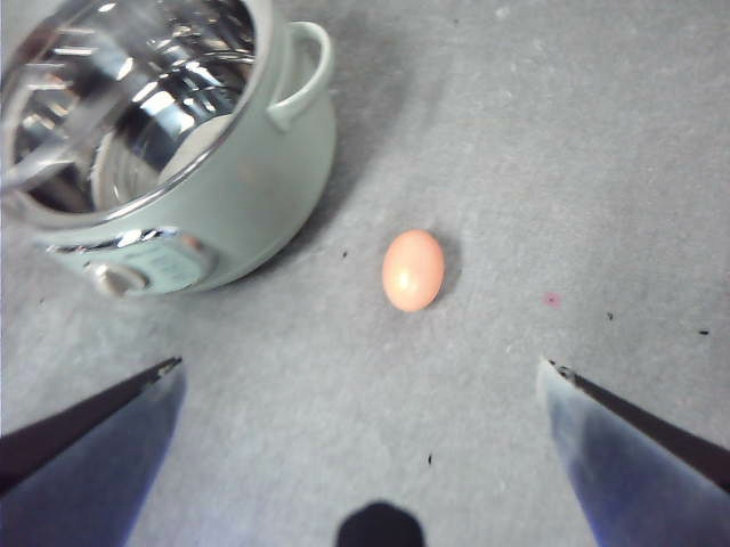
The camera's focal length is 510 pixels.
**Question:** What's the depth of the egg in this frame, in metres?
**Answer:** Estimated at 0.344 m.

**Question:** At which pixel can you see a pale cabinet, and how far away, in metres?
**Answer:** No pale cabinet in view, so I can't say.

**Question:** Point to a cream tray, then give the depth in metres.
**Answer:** I don't see the cream tray anywhere in the frame.

